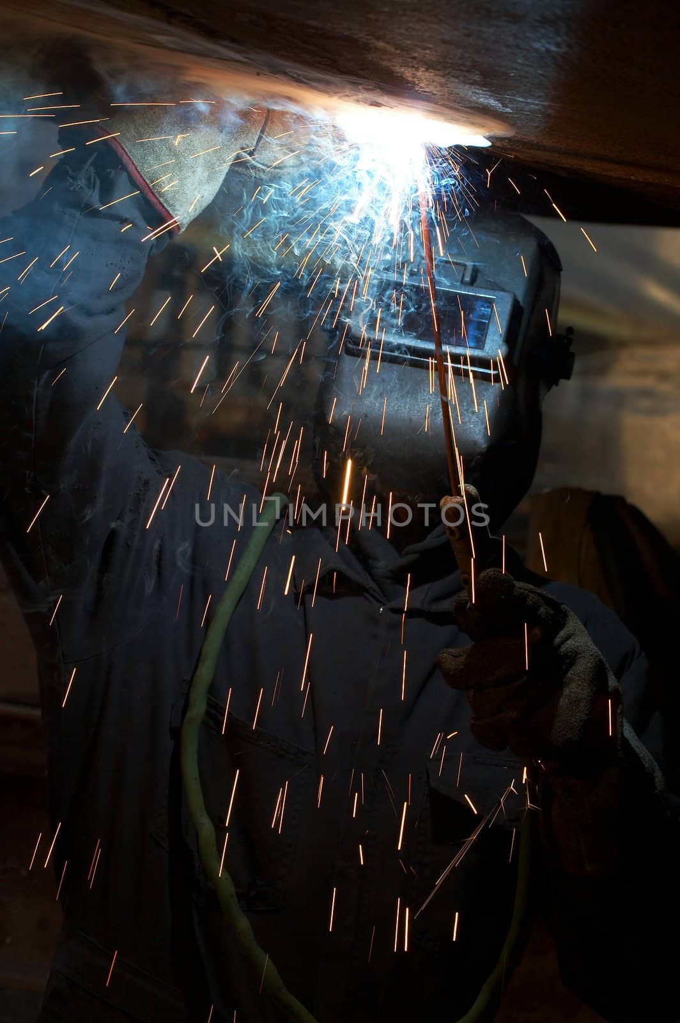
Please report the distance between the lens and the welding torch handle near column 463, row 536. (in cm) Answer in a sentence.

The z-distance from the camera to the welding torch handle near column 463, row 536 is 80.5 centimetres.

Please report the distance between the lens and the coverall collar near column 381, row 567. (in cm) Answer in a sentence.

The z-distance from the camera to the coverall collar near column 381, row 567 is 110.5 centimetres.

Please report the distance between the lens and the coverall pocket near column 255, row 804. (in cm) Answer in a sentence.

The z-distance from the camera to the coverall pocket near column 255, row 804 is 103.0 centimetres.

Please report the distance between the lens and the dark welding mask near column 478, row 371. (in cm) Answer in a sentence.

The z-distance from the camera to the dark welding mask near column 478, row 371 is 109.2 centimetres.

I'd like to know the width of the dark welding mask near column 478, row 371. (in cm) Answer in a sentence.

The physical width of the dark welding mask near column 478, row 371 comes out to 23.3 centimetres.

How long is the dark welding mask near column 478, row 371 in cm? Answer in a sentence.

Based on the photo, the length of the dark welding mask near column 478, row 371 is estimated at 33.3 centimetres.

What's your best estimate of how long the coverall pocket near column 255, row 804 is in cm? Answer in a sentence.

The longest visible dimension of the coverall pocket near column 255, row 804 is 20.7 centimetres.

